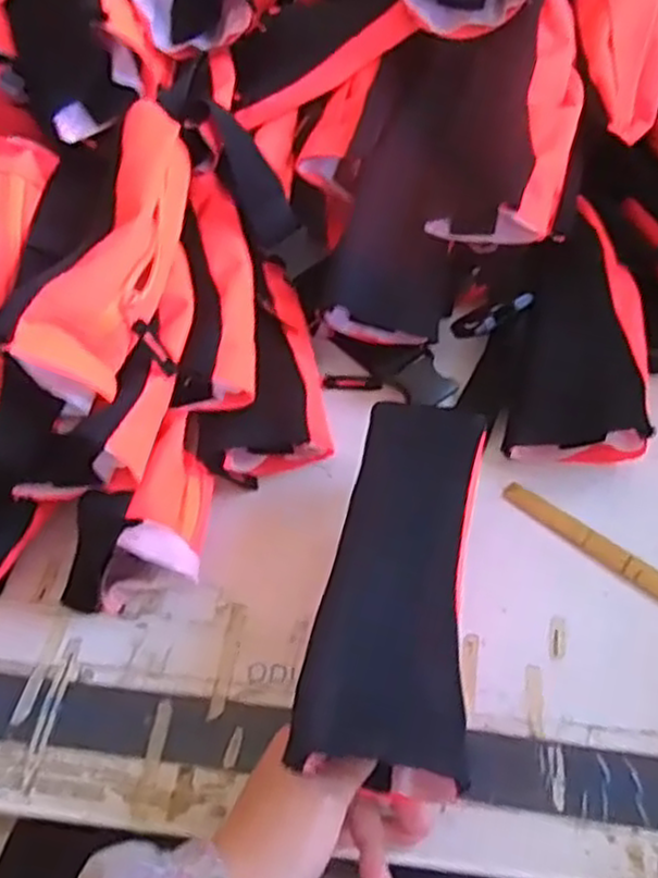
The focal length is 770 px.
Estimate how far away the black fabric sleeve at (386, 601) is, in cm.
45.0
